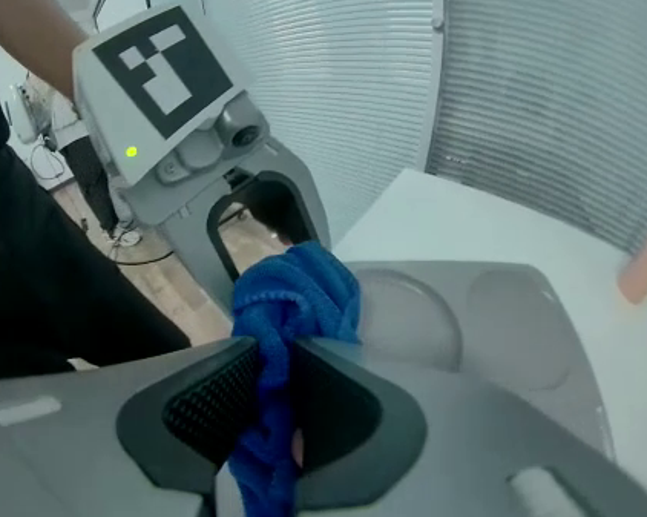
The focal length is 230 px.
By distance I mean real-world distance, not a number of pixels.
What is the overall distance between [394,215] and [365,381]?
12.14 inches

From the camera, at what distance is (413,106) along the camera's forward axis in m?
0.590

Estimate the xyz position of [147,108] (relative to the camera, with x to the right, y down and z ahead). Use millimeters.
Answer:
(-78, -67, 73)

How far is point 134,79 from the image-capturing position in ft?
0.207

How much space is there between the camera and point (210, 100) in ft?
0.308

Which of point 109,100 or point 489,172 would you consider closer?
point 109,100

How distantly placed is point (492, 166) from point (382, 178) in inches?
14.25

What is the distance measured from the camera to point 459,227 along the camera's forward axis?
0.323 m

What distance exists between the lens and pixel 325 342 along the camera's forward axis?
0.105m

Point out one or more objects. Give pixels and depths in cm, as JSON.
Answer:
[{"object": "cloth", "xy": [290, 290], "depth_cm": 11.8}]

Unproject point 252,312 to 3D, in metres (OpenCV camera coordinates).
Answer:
(-0.035, 0.027, 0.112)

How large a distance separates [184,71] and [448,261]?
0.313 m

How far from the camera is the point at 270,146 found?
151 millimetres

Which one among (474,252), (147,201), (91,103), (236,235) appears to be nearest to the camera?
(91,103)

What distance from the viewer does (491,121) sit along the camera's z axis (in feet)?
1.681

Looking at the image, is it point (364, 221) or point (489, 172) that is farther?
point (489, 172)

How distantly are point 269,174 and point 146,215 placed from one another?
8.6 centimetres

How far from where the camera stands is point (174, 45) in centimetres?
7.0
